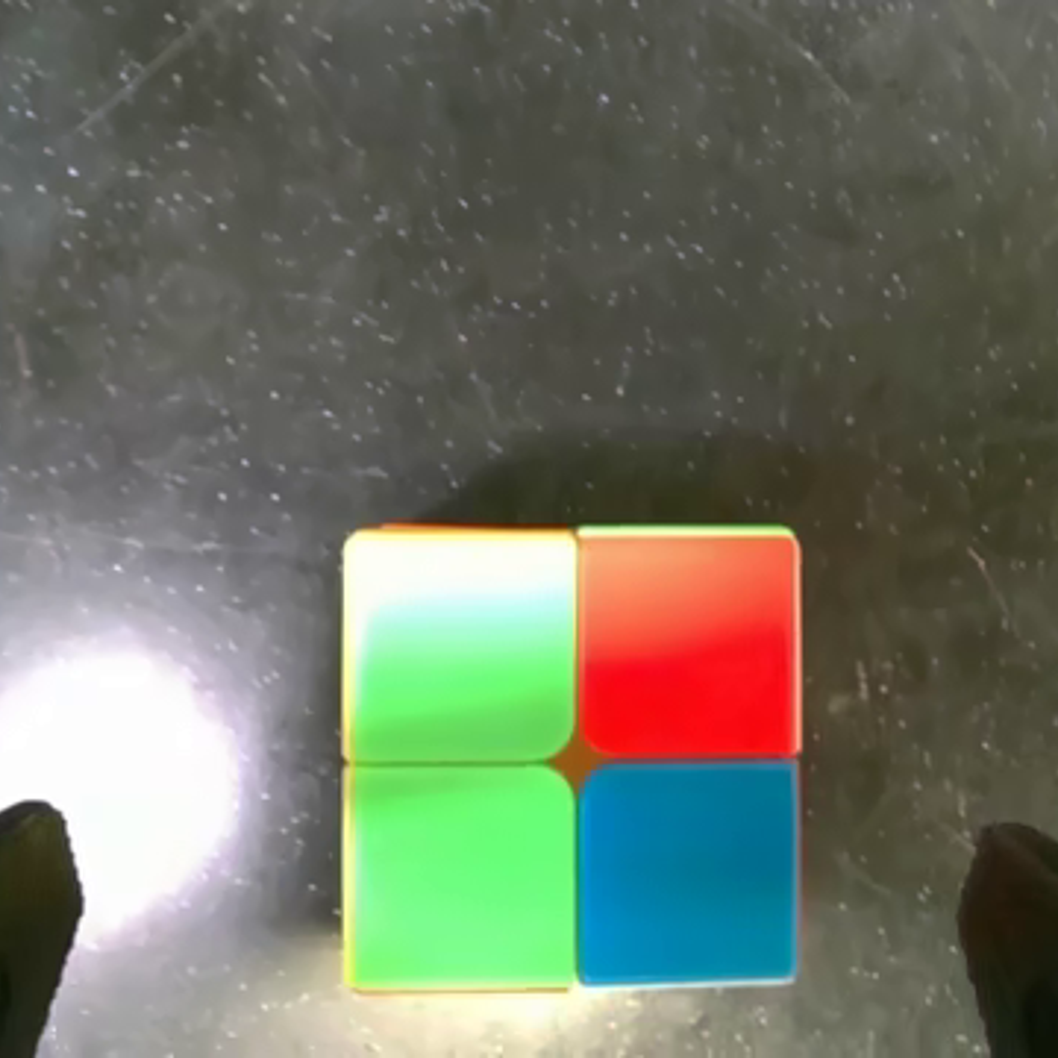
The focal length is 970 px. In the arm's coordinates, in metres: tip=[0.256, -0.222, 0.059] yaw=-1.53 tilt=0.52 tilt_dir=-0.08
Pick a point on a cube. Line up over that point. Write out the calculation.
Cube: pixel (571, 756)
Spot straight below the gripper: (522, 826)
Gap right in the image ≈ 0.005 m
Gap up in the image ≈ 0.008 m
Image right, in the arm's axes = (cos(yaw), sin(yaw)) = (cos(-1.53), sin(-1.53)) = (0.041, -0.999)
Image up, in the arm's axes = (-sin(yaw), cos(yaw)) = (0.999, 0.041)
Move = gap right × image right + gap up × image up = 0.005 × (0.041, -0.999) + 0.008 × (0.999, 0.041) = (0.008, -0.005) m
Goal = tip + move = (0.256, -0.222) + (0.008, -0.005) = (0.264, -0.227) m
Length of the move = √(0.008² + (-0.005)²) = 0.009 m
Lined up before the move (within 0.02 m)? 0.009 < 0.02, so yes
